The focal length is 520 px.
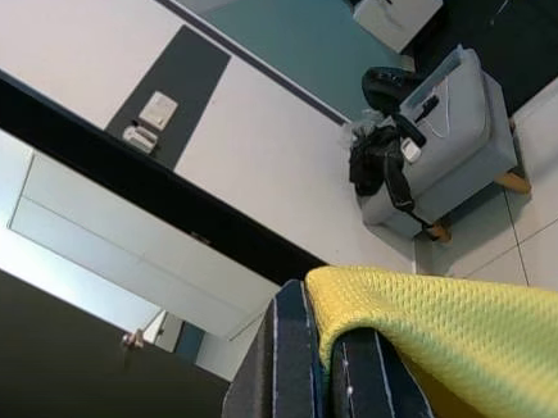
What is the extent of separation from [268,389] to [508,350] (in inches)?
1.52

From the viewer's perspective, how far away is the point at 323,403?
2.95 inches

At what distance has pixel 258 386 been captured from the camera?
7.2cm

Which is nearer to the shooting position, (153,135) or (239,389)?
(239,389)

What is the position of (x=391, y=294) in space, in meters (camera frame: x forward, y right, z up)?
(0.088, 0.019, -0.014)

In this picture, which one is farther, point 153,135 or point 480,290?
point 153,135

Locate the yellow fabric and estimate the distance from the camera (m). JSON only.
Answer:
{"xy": [475, 358], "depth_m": 0.080}

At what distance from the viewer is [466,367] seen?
8.0 centimetres

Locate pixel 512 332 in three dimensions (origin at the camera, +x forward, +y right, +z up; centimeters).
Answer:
(8.2, 3.7, -2.0)

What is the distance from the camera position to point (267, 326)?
0.082 meters

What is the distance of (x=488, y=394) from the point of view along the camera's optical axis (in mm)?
80

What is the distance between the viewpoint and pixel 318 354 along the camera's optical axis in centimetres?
7.8

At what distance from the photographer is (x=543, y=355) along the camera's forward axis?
8.1cm

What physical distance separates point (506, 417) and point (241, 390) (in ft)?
0.139

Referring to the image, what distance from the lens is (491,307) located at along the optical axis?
3.31 inches

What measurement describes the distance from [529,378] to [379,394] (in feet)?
0.086
